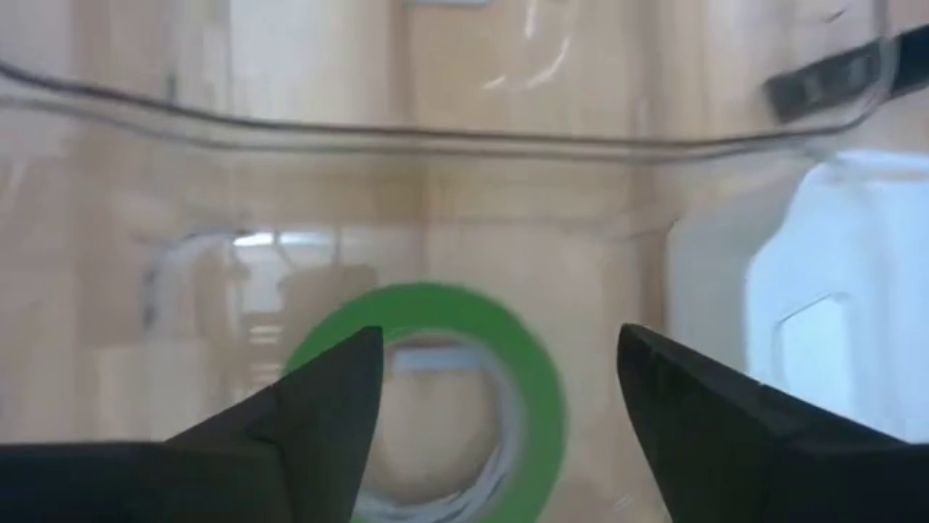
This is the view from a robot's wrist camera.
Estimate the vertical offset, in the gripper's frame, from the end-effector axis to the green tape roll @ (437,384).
down by 0.072 m

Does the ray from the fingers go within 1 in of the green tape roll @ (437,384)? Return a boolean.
false

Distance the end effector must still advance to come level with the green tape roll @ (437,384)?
0.088 m

